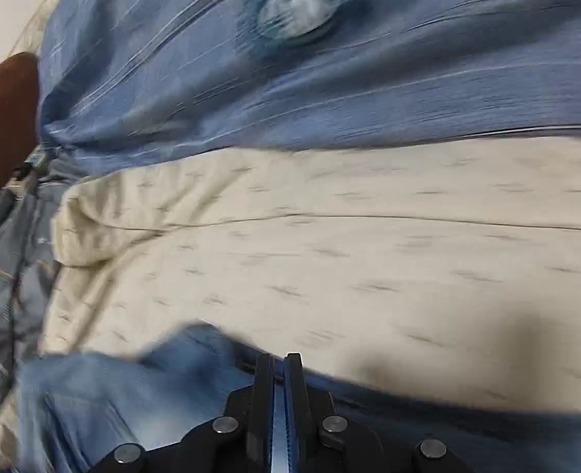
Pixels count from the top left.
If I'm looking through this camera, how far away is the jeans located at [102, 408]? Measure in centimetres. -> 17 centimetres
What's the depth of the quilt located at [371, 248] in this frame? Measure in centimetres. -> 22 centimetres
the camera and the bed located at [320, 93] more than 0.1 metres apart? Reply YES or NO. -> YES
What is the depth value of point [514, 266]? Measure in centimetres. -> 16 centimetres
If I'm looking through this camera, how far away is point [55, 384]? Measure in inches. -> 7 inches
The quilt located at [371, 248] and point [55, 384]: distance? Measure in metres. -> 0.28 metres
